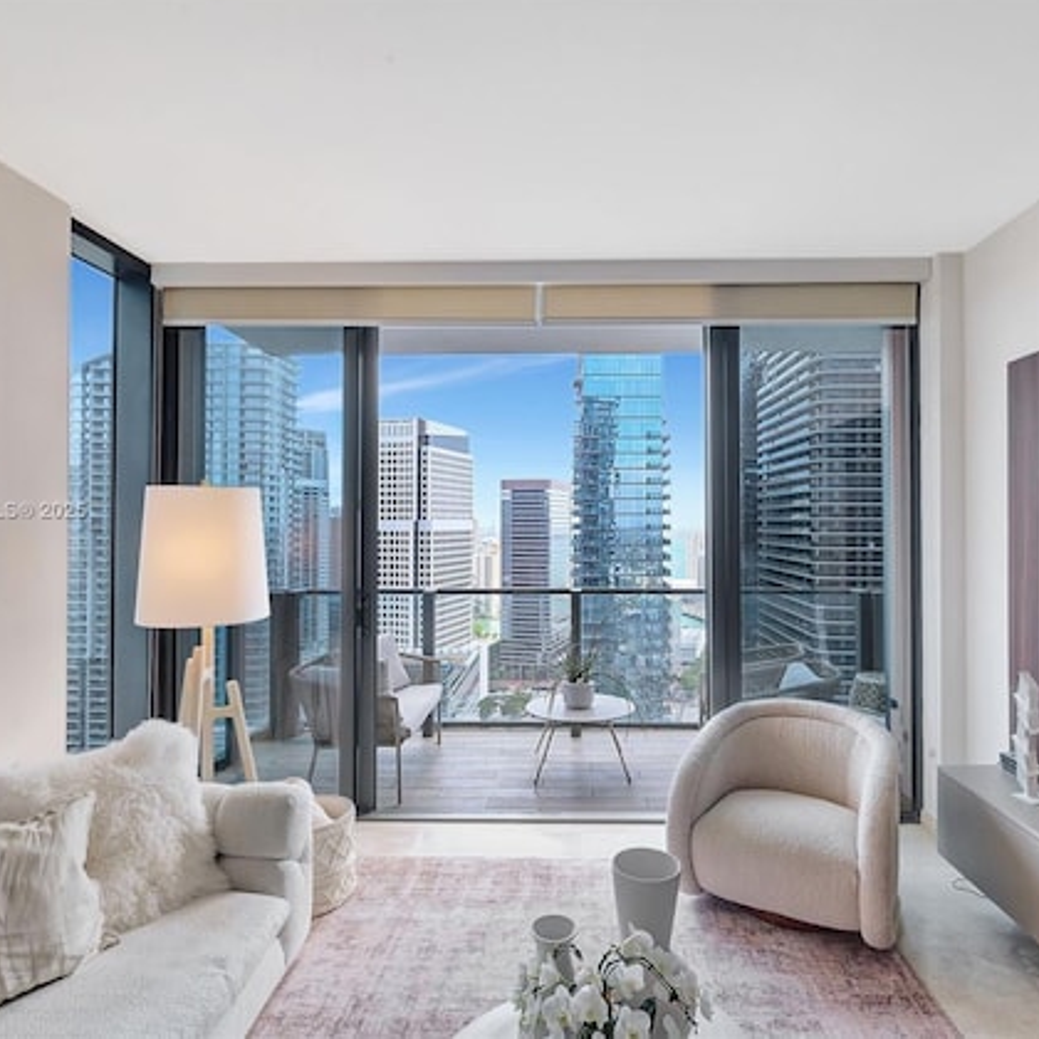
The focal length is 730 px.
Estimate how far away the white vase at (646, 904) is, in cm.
178.7
